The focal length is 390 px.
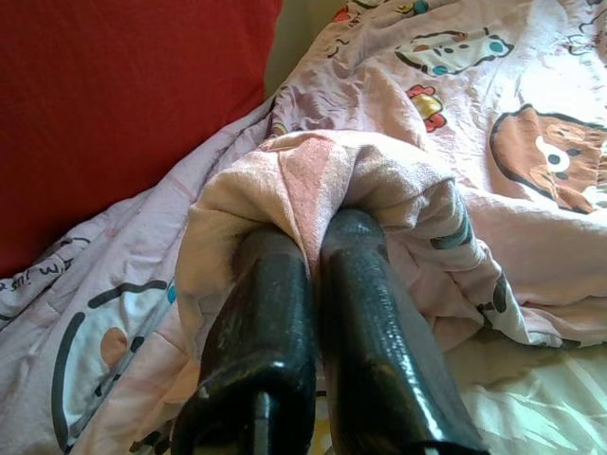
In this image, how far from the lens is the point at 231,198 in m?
0.09

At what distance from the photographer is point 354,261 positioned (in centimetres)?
7.0

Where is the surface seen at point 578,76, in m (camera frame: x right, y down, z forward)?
(0.458, -0.245, 0.608)

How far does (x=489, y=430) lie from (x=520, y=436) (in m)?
0.02

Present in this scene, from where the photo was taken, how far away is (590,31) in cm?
68.3

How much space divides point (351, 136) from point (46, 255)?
17.67 inches

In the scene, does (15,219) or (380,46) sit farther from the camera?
(380,46)

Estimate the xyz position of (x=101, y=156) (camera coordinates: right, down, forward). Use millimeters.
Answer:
(-223, -79, 430)

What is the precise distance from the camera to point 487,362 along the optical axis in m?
0.35

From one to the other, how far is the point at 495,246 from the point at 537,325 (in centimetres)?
7.4

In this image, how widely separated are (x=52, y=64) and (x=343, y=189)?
35.2cm

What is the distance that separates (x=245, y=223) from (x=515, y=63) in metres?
0.75

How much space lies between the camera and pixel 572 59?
0.64 m

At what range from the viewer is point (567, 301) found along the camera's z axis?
0.33 metres

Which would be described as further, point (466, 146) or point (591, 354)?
point (466, 146)

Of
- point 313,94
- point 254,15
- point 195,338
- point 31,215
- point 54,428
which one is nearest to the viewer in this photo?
point 195,338

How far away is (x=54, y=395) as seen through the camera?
341 millimetres

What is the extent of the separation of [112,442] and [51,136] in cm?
28.2

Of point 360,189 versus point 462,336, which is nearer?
point 360,189

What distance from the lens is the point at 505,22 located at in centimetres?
75.1

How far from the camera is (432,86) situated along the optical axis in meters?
0.65

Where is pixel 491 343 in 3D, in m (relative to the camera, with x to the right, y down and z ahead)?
(0.184, 0.111, 0.357)

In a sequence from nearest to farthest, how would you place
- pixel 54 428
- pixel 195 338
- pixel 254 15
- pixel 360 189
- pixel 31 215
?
1. pixel 360 189
2. pixel 195 338
3. pixel 54 428
4. pixel 31 215
5. pixel 254 15
